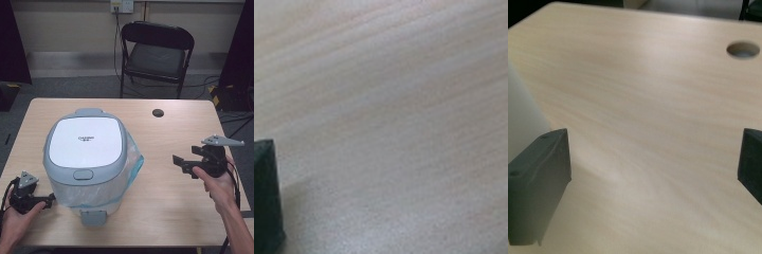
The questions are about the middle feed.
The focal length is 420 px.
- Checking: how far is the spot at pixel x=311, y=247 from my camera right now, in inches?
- ~4.2 in
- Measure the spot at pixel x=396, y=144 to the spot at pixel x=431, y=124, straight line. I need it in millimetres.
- ~12 mm
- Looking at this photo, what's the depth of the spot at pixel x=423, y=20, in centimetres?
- ~13.8 cm
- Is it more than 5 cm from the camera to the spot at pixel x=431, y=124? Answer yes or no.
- yes
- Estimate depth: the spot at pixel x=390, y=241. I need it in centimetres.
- ~10.5 cm
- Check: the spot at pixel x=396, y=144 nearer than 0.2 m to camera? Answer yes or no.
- yes
